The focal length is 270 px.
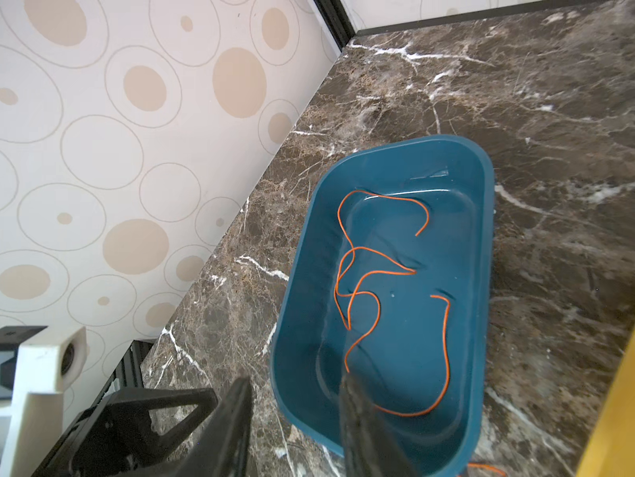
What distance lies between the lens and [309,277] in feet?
0.932

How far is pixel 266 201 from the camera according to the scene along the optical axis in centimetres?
45.3

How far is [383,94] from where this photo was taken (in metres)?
0.395

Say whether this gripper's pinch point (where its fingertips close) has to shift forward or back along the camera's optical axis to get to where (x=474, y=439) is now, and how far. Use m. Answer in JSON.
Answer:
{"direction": "forward", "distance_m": 0.056}

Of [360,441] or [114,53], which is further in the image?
[114,53]

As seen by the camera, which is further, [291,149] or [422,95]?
[291,149]

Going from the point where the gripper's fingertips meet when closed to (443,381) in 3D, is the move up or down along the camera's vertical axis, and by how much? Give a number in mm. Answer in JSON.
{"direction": "down", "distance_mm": 56}

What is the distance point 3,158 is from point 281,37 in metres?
0.458

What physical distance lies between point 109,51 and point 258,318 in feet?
1.321

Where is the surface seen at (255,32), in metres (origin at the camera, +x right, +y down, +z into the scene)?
(-0.109, -0.336, 0.453)

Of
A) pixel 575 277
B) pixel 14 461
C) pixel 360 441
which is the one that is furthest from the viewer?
pixel 575 277

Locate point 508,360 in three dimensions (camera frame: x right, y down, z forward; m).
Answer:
(0.139, 0.084, 0.209)

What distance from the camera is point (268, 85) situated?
1.649ft

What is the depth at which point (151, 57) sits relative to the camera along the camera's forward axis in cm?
37.3

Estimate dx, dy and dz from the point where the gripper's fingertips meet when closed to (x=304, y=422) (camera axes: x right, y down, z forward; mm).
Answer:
(-2, 83, 112)

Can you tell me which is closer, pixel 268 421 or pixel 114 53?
pixel 268 421

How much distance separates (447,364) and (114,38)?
20.94 inches

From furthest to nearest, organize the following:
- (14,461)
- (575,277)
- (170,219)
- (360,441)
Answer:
(170,219) > (575,277) > (14,461) > (360,441)

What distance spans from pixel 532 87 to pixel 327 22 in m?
0.394

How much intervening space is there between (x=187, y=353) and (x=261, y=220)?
235 millimetres

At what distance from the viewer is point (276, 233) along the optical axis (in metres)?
0.408

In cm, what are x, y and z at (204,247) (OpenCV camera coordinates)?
(-24.1, 1.8, 54.4)

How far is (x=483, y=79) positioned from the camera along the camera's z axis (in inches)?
12.41

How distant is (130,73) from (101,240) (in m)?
0.252

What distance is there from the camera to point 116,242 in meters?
0.436

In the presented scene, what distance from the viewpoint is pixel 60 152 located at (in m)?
0.346

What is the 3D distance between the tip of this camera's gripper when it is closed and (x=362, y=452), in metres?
0.034
